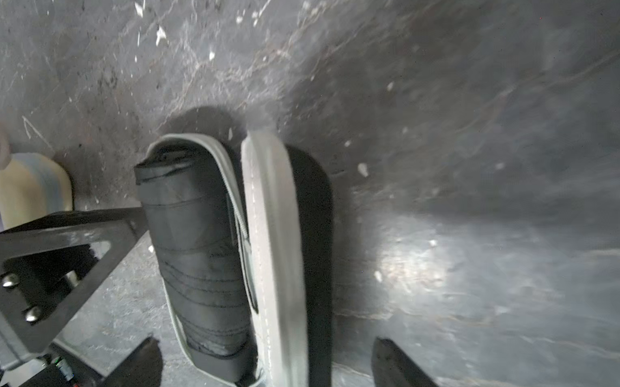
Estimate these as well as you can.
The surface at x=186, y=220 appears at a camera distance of 15cm.
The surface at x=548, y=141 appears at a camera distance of 12cm.
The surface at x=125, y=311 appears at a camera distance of 29cm.
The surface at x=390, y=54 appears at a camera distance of 13cm.
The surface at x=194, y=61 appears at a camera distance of 17cm.
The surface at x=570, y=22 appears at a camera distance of 11cm.
